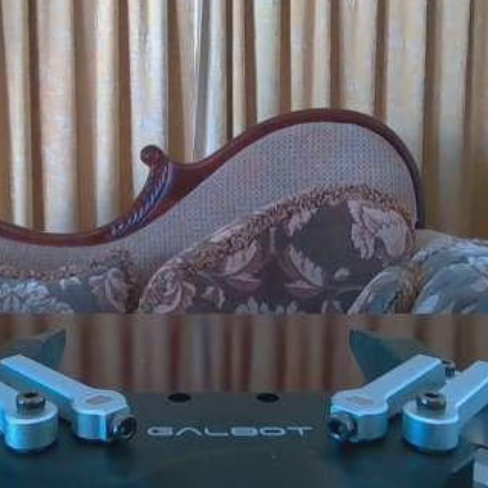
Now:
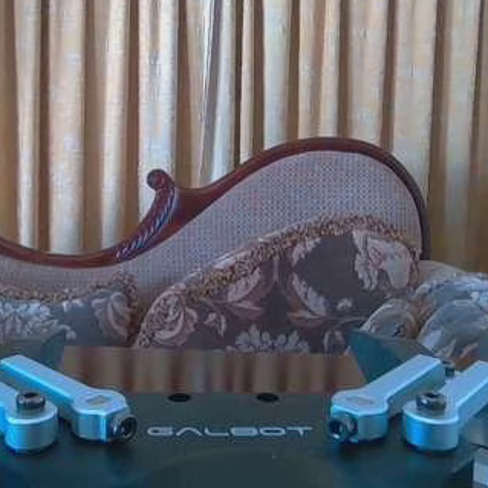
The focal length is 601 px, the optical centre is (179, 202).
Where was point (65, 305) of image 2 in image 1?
[62, 283]
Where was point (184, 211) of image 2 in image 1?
[179, 187]
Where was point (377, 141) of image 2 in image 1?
[370, 111]
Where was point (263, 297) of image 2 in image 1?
[261, 269]
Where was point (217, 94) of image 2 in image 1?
[209, 68]
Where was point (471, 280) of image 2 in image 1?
[467, 246]
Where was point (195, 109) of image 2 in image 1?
[186, 85]
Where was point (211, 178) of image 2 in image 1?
[205, 152]
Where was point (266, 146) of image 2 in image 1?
[260, 119]
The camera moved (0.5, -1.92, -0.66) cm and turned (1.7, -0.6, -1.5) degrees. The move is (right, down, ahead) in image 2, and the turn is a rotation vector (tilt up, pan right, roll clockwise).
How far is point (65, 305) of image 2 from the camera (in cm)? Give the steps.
Match in image 1: (62, 283)
Lens distortion: small
Corrected for the turn = (62, 283) rotated by (-1.7, 0.6, 1.5) degrees = (66, 298)
Parallax in y = 298 - 305 = -7 px, too small to triangulate
Depth ≈ 158.8 cm
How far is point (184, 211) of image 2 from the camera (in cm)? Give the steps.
Match in image 1: (179, 187)
Lens distortion: small
Corrected for the turn = (179, 187) rotated by (-1.7, 0.6, 1.5) degrees = (185, 205)
Parallax in y = 205 - 211 = -6 px, too small to triangulate
Depth ≈ 182.5 cm
